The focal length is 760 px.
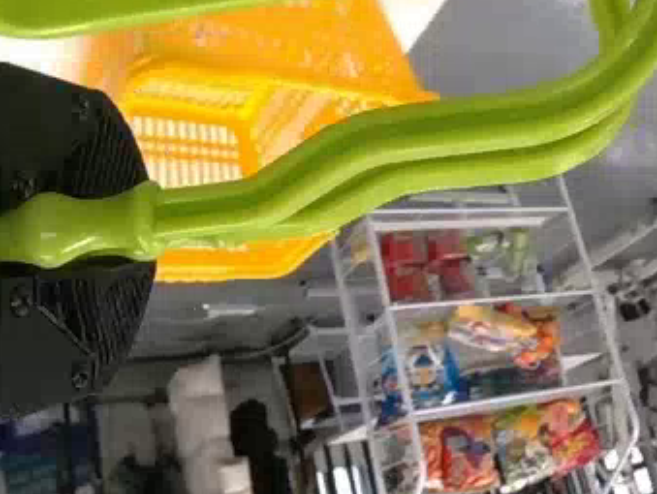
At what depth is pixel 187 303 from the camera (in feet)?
11.66

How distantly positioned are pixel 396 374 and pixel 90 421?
8.303 ft

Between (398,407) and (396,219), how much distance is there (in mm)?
524

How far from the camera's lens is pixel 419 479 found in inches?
70.51

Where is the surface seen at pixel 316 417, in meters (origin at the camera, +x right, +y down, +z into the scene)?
(-0.054, 0.952, 4.297)

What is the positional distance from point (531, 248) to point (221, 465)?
1886 millimetres

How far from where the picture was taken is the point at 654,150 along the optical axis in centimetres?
297.7

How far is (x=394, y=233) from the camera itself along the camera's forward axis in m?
2.18

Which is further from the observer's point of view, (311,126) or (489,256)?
(489,256)

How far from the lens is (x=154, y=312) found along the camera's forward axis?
3611 mm

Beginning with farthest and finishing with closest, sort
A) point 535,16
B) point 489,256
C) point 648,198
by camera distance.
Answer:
point 648,198, point 489,256, point 535,16

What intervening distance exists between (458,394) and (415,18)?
59.30 inches

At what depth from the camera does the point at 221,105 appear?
866 mm

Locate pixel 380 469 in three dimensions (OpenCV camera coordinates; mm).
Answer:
(142, 589, 2016)

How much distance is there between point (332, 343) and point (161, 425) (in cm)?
104.7

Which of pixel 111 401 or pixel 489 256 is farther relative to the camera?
pixel 111 401

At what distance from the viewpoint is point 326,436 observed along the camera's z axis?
4456 millimetres

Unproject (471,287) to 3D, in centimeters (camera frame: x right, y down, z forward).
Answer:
(42.4, 11.9, 221.1)

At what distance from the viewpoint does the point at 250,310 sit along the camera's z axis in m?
3.77

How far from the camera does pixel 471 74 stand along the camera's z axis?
2253 mm

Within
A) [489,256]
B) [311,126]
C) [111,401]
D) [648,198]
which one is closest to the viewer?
[311,126]

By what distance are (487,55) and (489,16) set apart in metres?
0.19
